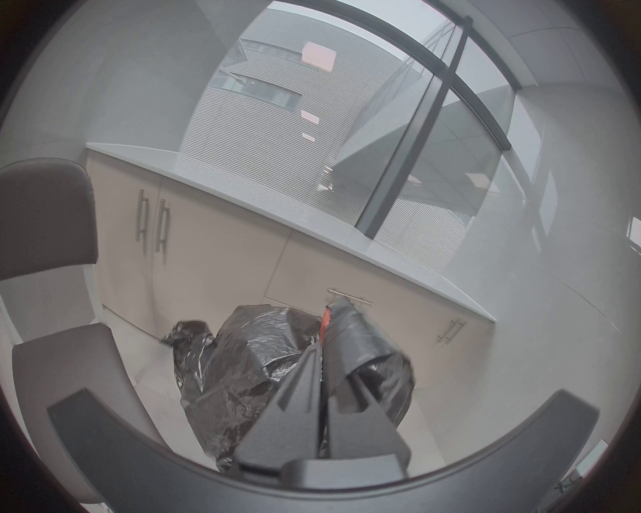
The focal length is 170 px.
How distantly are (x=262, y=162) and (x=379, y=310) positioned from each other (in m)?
0.98

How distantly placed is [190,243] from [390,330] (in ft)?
2.36

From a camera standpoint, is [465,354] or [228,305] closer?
[228,305]

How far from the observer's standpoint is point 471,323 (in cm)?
67.4

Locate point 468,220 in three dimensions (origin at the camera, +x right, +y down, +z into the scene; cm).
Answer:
(115.5, -28.1, 107.7)

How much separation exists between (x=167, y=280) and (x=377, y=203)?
0.98m

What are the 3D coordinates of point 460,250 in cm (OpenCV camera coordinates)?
(108.7, -4.1, 111.9)

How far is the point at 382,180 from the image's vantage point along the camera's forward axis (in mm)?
902

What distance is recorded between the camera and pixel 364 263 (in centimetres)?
47.1

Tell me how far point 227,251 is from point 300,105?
3.215ft

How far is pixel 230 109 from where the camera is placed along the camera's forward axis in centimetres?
76.1

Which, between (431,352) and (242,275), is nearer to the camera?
(242,275)

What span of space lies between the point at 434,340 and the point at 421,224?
0.78 meters

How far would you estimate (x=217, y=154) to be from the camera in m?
0.84

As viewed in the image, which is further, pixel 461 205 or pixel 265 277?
pixel 461 205

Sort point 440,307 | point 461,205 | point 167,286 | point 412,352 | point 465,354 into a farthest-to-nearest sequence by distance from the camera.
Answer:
1. point 461,205
2. point 465,354
3. point 412,352
4. point 440,307
5. point 167,286

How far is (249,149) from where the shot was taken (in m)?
0.87

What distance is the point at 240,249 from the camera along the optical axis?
1.378ft

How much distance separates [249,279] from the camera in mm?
456

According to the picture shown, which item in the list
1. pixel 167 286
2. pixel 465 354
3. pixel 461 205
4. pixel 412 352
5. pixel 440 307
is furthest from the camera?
pixel 461 205

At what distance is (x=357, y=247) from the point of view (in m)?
0.49

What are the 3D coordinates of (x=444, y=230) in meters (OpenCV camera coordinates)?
(0.916, -0.193, 1.106)

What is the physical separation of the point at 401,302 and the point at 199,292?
65.5 centimetres
